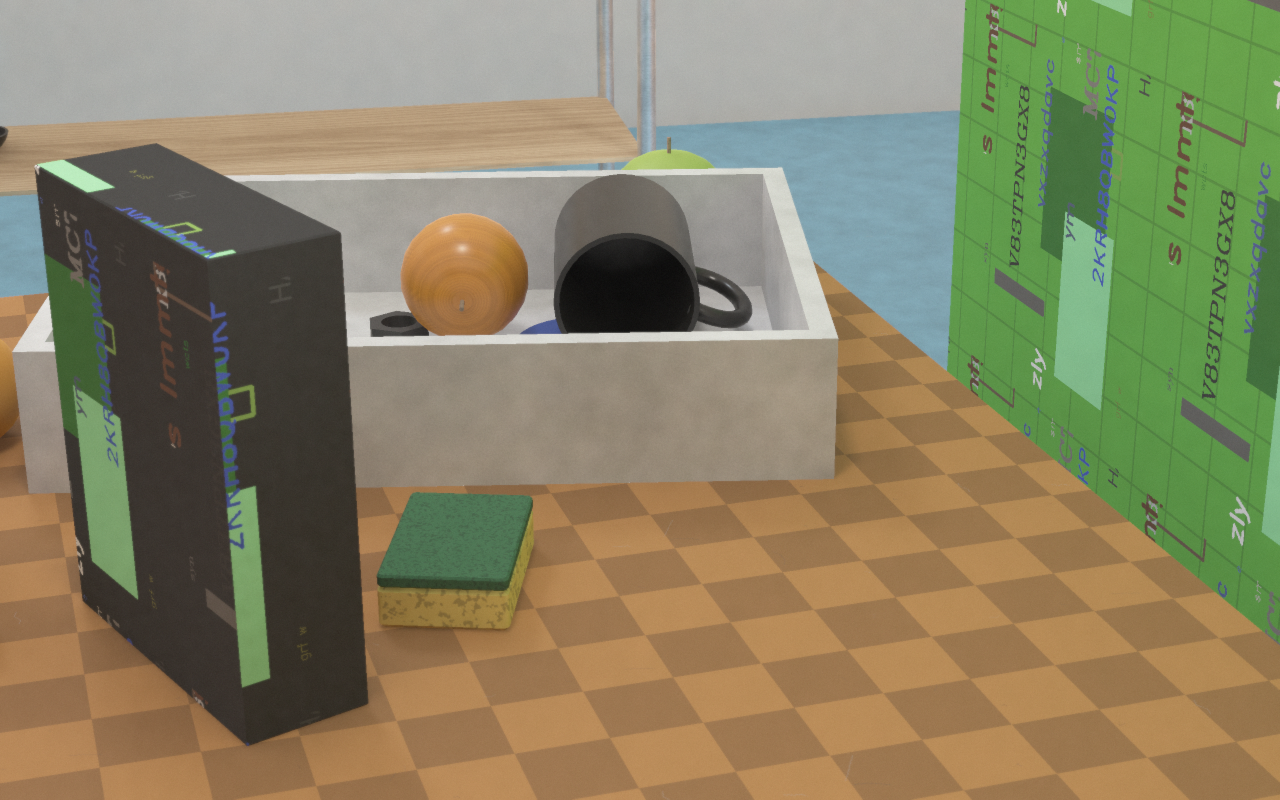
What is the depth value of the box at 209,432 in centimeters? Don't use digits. Eighty-four centimetres
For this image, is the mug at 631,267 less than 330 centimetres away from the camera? Yes
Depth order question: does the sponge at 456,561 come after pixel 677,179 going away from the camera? No
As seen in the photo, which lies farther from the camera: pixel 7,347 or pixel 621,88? Pixel 621,88
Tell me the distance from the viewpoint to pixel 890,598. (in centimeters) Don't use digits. One hundred centimetres
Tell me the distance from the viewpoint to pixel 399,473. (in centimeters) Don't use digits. One hundred eleven centimetres
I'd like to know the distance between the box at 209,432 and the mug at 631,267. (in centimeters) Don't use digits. Fifty-three centimetres
